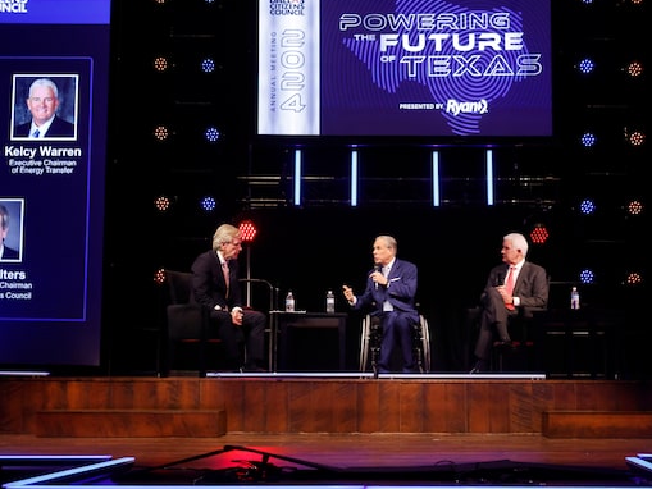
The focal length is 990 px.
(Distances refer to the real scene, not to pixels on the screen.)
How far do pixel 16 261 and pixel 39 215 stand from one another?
0.37 metres

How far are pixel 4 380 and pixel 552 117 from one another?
4294 millimetres

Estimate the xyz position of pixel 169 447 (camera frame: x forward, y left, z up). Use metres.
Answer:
(4.75, 0.73, -0.96)

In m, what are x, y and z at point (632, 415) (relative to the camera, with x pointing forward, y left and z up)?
(5.10, -1.60, -0.90)

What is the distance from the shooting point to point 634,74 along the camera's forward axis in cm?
753

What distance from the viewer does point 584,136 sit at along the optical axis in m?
7.66

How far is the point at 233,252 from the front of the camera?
7241 mm

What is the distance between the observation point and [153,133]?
7769 millimetres

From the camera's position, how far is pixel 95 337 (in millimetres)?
7245

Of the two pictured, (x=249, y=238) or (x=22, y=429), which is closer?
(x=22, y=429)

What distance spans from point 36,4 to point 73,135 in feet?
3.34

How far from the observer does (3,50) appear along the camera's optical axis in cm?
745

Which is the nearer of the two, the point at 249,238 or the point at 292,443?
the point at 292,443

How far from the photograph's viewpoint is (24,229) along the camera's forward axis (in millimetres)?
7369

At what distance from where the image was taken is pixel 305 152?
785cm

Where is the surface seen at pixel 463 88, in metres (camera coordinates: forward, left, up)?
(7.49, -1.04, 1.19)

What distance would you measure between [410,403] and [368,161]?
2924 millimetres

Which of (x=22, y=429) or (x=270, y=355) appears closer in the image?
(x=22, y=429)

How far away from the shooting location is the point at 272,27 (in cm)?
763

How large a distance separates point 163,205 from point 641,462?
496 cm

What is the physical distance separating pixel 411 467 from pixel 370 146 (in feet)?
14.2
